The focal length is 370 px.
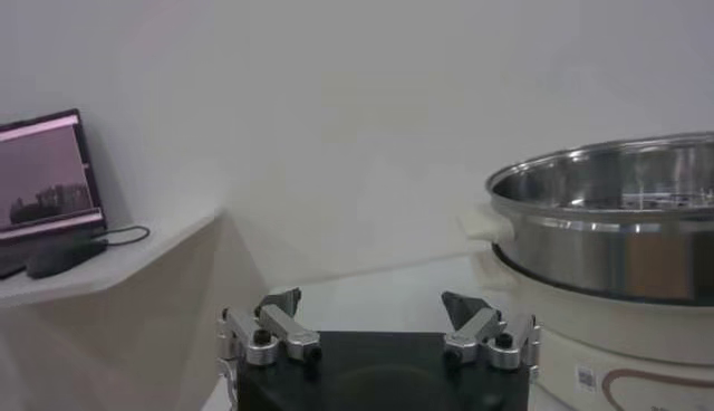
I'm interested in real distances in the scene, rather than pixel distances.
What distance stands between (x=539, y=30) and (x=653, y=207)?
0.382 m

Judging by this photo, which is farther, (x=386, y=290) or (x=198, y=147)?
(x=198, y=147)

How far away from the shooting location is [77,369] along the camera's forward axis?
90.3 centimetres

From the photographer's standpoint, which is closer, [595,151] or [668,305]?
[668,305]

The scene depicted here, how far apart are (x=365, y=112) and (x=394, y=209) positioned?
201mm

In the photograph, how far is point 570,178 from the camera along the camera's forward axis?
487 millimetres

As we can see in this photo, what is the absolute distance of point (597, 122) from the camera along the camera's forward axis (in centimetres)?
67.9

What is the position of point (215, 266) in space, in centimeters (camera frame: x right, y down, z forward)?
(-31.5, 13.0, 80.7)

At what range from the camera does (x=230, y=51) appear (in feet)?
2.318

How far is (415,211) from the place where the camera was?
74.9 cm

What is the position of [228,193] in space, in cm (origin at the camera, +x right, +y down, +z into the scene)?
(-27.5, -2.8, 77.0)

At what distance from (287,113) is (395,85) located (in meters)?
0.218

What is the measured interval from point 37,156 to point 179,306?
0.428 m

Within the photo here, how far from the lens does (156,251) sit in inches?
21.93

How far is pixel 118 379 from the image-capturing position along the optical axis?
0.895 metres

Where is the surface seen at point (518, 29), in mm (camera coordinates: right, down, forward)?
(286, -318, 654)

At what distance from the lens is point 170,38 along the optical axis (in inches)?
27.95

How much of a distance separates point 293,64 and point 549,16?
470mm

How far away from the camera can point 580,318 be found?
32.1cm

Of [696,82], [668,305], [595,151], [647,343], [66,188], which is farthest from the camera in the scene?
[66,188]

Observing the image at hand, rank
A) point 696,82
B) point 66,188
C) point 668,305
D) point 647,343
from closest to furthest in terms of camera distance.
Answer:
point 668,305, point 647,343, point 696,82, point 66,188

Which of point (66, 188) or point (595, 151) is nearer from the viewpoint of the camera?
point (595, 151)

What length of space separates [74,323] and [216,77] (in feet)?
2.240
